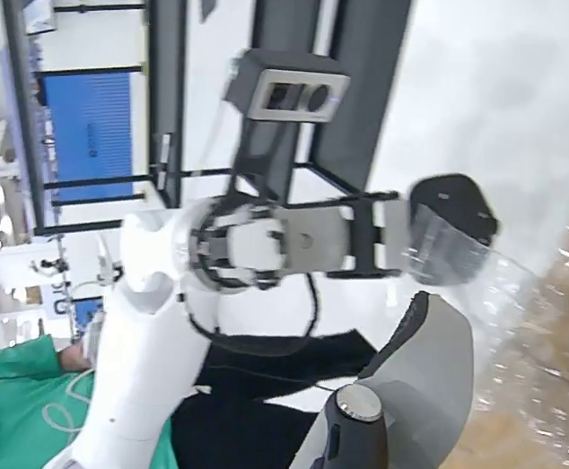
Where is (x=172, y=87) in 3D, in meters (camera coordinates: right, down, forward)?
(-0.283, -0.363, 1.069)

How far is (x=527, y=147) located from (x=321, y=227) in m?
0.16

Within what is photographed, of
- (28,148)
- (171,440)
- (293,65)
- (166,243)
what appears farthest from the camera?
(28,148)

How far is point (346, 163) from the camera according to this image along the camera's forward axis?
150.4 centimetres

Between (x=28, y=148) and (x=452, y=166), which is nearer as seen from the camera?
(x=452, y=166)

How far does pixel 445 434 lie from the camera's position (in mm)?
85

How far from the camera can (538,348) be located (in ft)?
0.46

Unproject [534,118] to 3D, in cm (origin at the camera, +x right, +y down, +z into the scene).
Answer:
(15.4, -7.2, 32.3)

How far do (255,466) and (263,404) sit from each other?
124 mm

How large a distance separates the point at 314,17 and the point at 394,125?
33.82 inches

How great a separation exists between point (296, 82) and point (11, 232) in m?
5.79

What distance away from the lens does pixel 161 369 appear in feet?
1.16

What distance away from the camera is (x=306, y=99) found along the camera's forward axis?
0.27 metres

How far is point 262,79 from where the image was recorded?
0.24m

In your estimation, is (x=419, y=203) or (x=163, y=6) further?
(x=163, y=6)

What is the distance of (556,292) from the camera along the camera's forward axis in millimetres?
136

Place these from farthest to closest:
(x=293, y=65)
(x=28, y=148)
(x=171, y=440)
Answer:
(x=28, y=148), (x=171, y=440), (x=293, y=65)

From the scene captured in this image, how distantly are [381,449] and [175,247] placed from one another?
0.26 m

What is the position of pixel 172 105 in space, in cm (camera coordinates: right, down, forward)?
(-28.8, -32.3, 108.3)

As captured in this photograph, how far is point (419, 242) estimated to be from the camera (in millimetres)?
261

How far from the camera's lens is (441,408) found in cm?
8.3

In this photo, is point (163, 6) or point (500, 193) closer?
point (500, 193)

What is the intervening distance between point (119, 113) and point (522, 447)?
2.85m
